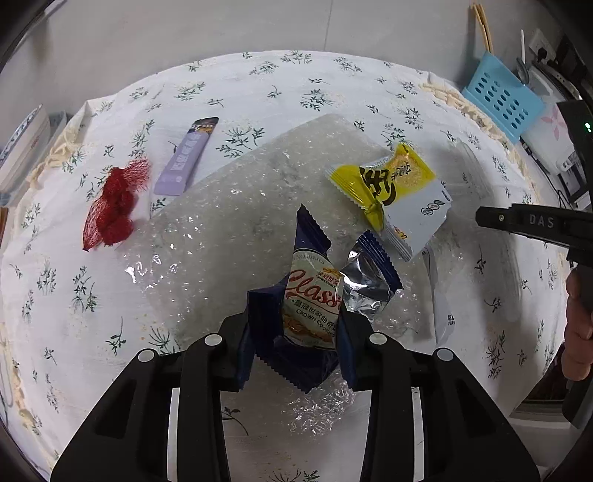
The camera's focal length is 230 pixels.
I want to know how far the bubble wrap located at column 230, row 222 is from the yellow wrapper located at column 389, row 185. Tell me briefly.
Best guess: 12.1 cm.
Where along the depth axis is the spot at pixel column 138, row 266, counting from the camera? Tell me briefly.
13.8 cm, roughly.
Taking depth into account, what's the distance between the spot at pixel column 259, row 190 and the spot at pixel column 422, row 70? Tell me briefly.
Best guess: 43.0 cm.
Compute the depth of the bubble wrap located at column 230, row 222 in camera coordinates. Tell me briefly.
Somewhere near 15.4 cm.
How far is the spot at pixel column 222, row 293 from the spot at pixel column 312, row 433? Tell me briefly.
~10.9 cm
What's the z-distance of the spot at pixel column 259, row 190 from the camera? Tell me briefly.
Its depth is about 16.5 cm.
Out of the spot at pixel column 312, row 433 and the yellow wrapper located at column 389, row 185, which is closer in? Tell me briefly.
Closer: the spot at pixel column 312, row 433
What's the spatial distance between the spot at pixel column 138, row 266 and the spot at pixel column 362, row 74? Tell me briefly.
36.0 cm
